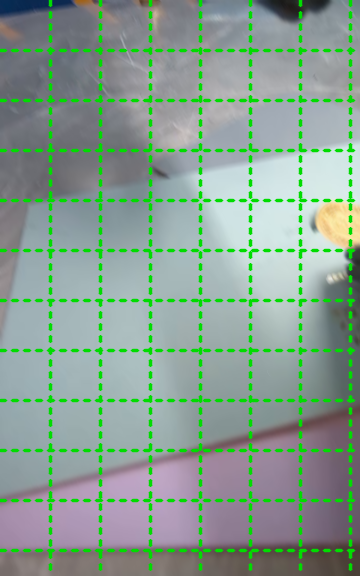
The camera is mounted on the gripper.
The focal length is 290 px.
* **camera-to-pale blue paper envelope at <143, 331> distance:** 9.3 centimeters.
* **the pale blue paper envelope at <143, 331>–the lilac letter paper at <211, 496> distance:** 4.4 centimeters.
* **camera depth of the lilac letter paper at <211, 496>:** 6.8 centimeters.
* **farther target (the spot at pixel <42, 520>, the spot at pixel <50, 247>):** The spot at pixel <50, 247>.
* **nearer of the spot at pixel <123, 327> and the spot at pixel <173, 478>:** The spot at pixel <173, 478>.
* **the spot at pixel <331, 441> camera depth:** 7.1 centimeters.
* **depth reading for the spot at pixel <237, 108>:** 17.4 centimeters.
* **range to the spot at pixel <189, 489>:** 7.0 centimeters.
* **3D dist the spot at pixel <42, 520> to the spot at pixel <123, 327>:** 4.7 centimeters.
